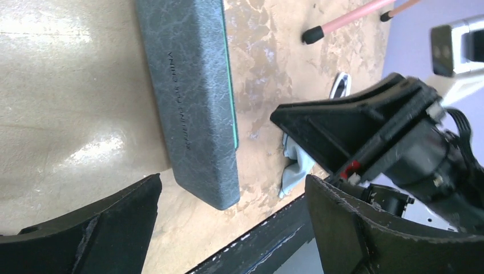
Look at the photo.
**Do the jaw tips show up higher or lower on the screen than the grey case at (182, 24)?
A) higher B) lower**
B)

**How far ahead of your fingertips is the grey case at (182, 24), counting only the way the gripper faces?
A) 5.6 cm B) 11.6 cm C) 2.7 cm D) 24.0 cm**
A)

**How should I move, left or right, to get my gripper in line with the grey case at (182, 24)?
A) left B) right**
A)

